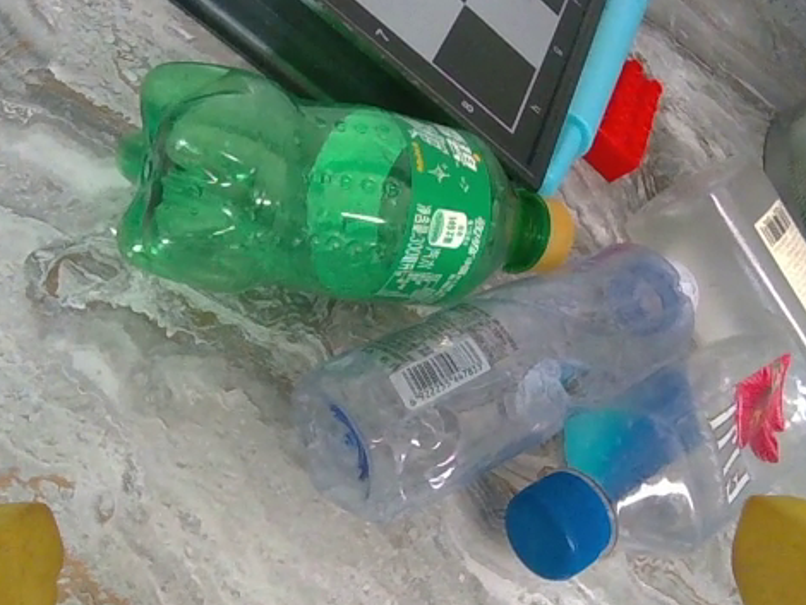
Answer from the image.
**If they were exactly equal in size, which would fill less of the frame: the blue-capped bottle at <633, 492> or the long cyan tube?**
The long cyan tube

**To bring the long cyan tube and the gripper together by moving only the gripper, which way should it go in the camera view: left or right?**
Right

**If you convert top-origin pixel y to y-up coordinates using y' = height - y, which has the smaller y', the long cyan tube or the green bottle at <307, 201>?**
The green bottle

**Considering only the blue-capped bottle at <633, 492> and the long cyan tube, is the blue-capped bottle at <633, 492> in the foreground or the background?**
The foreground

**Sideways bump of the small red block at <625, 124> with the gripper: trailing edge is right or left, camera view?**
Left

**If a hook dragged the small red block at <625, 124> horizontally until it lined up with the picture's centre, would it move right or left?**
Left

